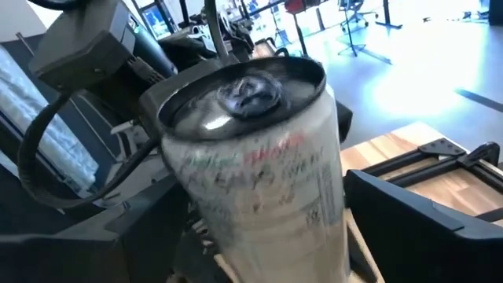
Prompt: is the lid at (257, 91) within 8 centimetres of the gripper fingertips, measured straight-line?
Response: yep

Prompt: In which vertical direction, as seen in the image, should the gripper move to get farther from the can at (281, 118)?
Response: down

